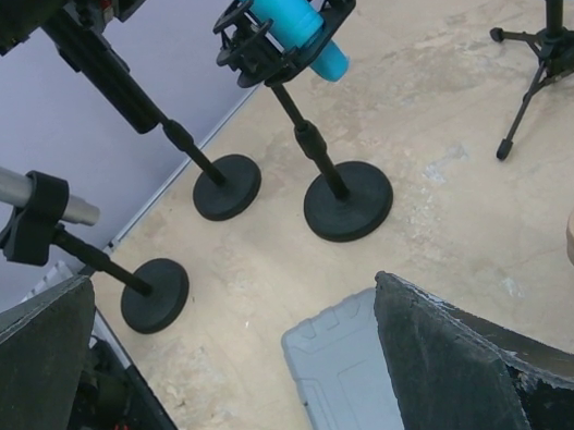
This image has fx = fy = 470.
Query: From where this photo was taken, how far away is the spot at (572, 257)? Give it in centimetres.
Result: It's about 31 centimeters away.
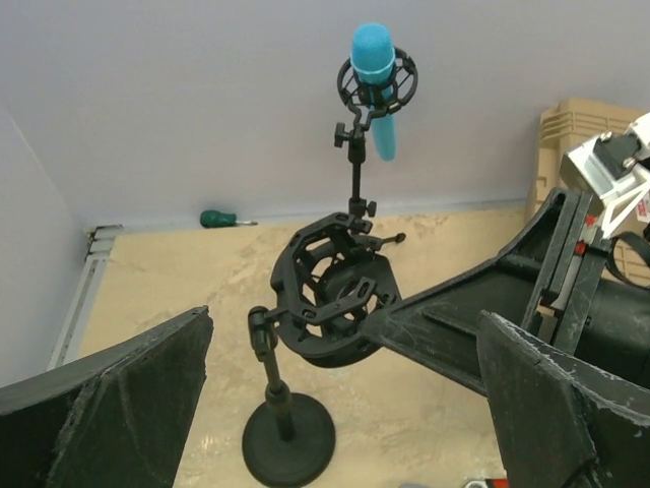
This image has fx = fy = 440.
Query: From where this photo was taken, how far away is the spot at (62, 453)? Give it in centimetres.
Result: It's about 8 centimeters away.
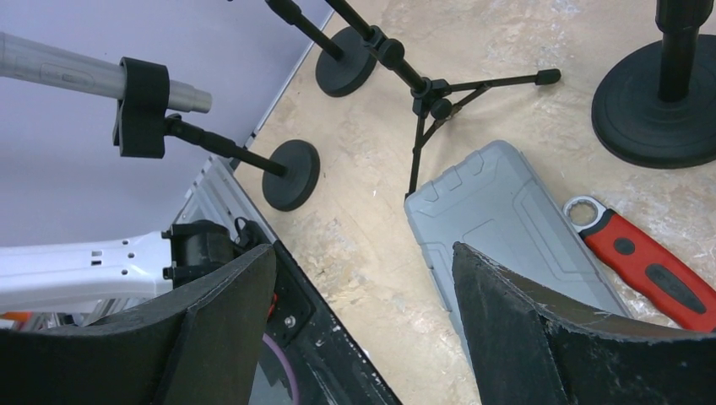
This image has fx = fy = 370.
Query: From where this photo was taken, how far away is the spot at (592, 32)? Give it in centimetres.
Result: It's about 35 centimeters away.
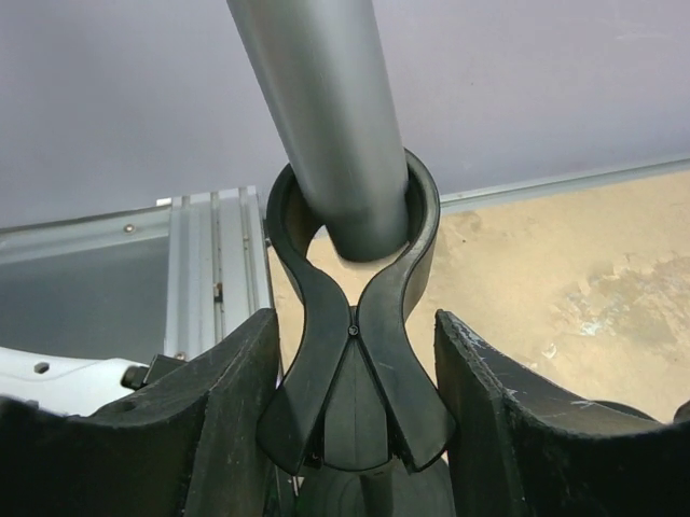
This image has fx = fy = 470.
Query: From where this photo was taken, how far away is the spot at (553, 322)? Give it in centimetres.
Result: It's about 38 centimeters away.
